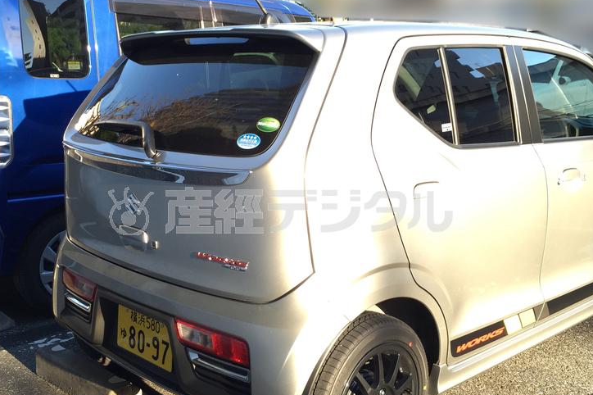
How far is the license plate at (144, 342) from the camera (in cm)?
237.4
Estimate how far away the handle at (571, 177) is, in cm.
284.8
